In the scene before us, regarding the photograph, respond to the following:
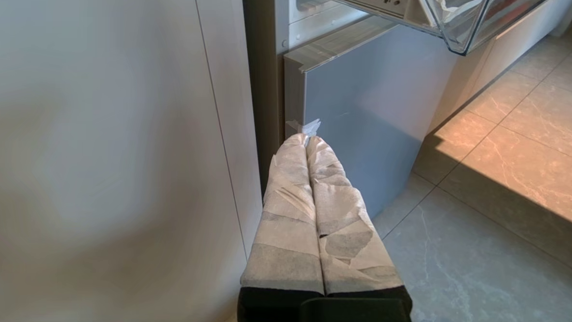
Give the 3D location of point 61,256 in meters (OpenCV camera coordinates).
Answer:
(-0.315, 0.134, 0.433)

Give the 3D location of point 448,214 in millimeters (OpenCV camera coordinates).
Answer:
(615, 204, 1232)

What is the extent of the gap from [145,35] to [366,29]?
364 mm

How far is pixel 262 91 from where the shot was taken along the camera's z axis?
0.552m

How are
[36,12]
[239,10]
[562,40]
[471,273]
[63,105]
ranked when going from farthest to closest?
[562,40] > [471,273] > [239,10] > [63,105] > [36,12]

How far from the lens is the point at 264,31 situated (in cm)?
46.9

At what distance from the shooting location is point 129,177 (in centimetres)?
44.1

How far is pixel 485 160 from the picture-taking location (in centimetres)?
143.8

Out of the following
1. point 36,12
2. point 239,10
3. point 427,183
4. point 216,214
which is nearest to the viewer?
point 36,12

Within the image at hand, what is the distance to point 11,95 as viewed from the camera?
0.293 m

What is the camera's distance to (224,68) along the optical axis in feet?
1.488

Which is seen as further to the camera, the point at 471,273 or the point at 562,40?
the point at 562,40

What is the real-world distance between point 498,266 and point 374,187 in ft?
1.769

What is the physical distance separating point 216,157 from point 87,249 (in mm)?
236

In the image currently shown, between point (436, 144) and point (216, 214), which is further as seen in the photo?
point (436, 144)

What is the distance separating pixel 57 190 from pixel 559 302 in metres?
1.341

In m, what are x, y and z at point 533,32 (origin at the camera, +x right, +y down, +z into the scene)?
(1.394, -0.728, 1.842)

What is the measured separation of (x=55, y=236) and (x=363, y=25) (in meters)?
0.573

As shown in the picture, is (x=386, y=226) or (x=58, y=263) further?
(x=386, y=226)

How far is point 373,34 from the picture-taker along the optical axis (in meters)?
0.535

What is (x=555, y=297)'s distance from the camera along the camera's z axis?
3.330 feet

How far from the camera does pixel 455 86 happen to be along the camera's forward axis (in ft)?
4.178

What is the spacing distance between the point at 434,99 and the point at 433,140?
2.128ft
